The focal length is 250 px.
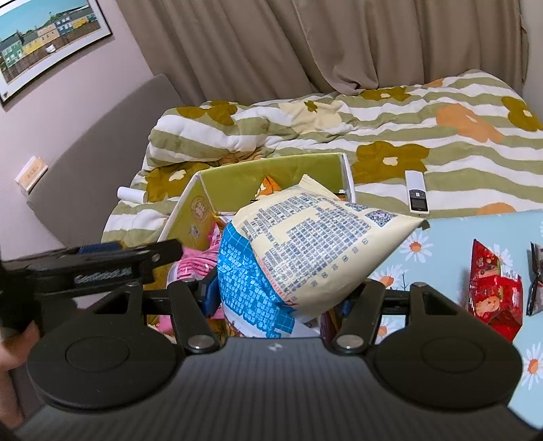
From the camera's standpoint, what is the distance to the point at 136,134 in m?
1.17

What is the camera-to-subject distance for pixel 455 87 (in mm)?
819

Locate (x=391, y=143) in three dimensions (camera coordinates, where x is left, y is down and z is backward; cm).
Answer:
(-39.6, -23.7, -76.9)

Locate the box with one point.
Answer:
(299,170)

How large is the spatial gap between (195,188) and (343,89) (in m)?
0.98

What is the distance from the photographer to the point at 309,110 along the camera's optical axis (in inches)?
36.33

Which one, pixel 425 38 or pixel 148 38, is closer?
pixel 425 38

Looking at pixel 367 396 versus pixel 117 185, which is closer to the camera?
pixel 367 396

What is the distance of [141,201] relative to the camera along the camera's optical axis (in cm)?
82.4

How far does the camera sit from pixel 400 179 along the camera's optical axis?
64.0 centimetres

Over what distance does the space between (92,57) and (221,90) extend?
786 mm

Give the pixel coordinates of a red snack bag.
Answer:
[495, 292]

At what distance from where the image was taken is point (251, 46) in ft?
3.38

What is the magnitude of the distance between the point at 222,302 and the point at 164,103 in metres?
1.41

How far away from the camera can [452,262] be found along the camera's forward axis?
0.964 feet

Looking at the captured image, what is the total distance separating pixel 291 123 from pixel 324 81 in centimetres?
39.6

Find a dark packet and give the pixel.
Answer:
(536, 278)

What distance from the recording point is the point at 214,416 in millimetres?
34

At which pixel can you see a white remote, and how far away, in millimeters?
(417, 197), 581 millimeters

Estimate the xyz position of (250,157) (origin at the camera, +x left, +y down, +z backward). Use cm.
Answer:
(9.1, -21.0, -93.4)

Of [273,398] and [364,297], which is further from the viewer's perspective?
[364,297]

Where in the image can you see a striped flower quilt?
(407, 129)
